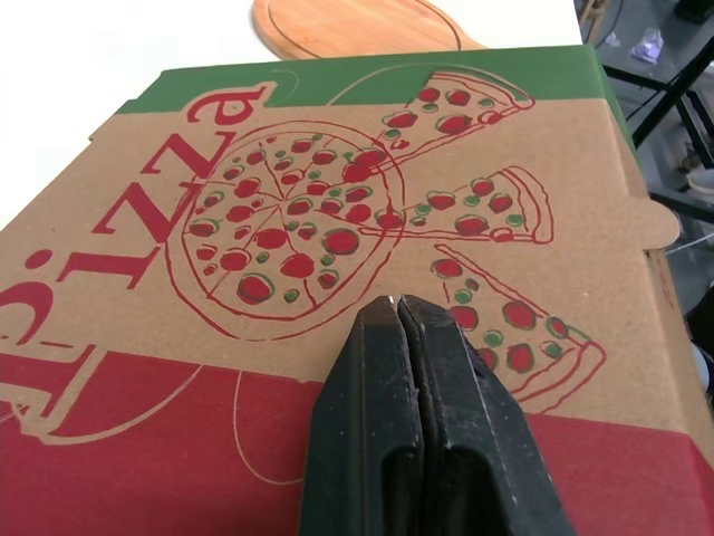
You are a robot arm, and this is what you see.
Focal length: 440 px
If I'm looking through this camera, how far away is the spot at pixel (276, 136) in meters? 0.164m
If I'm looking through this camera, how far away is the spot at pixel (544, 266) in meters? 0.108m
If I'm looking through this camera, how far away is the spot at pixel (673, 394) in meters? 0.083m
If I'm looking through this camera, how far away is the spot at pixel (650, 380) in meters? 0.086m
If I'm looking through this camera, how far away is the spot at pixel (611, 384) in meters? 0.087m
